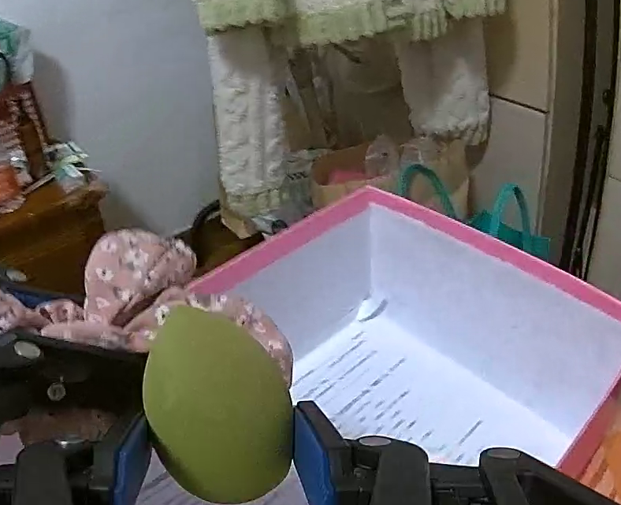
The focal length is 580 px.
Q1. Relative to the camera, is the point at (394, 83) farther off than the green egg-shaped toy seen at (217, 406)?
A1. Yes

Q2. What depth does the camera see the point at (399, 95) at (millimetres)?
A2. 1338

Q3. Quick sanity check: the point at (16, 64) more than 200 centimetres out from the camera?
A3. No

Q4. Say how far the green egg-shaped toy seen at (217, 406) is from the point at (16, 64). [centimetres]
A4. 120.4

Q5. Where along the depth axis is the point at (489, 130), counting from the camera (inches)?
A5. 48.1

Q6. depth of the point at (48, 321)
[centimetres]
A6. 15.4

